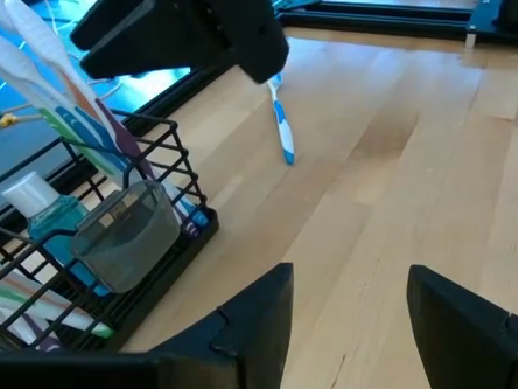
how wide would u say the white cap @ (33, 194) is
About 2.3 cm.

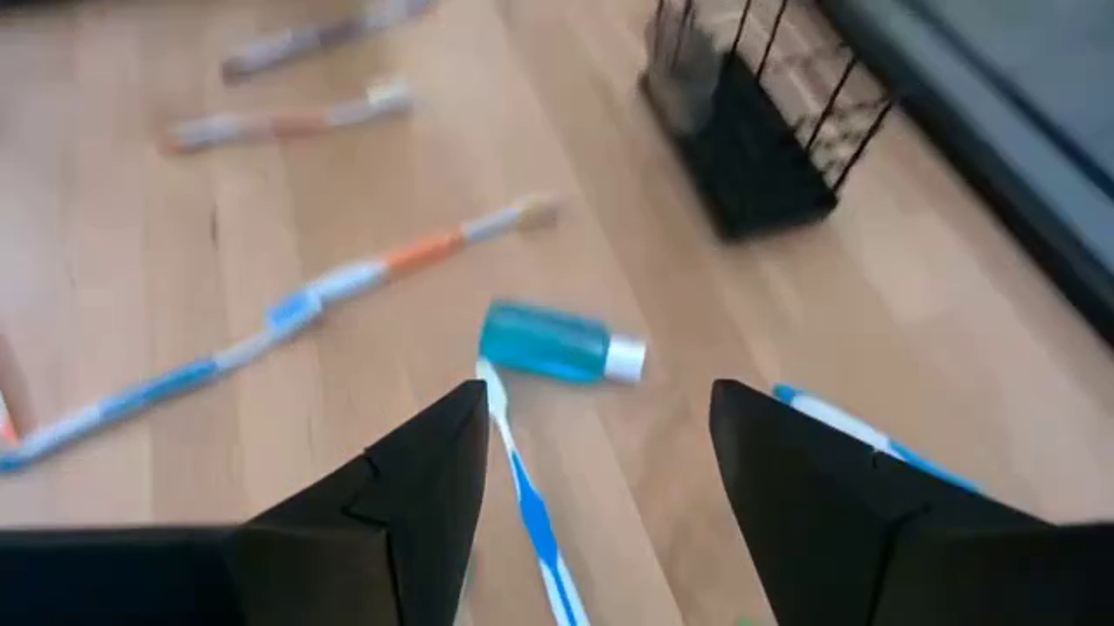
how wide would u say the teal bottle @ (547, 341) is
About 3.4 cm.

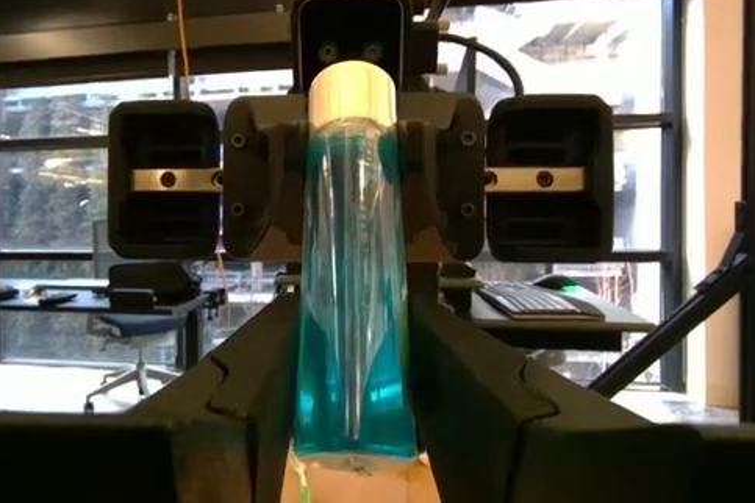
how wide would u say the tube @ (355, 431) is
About 1.9 cm.

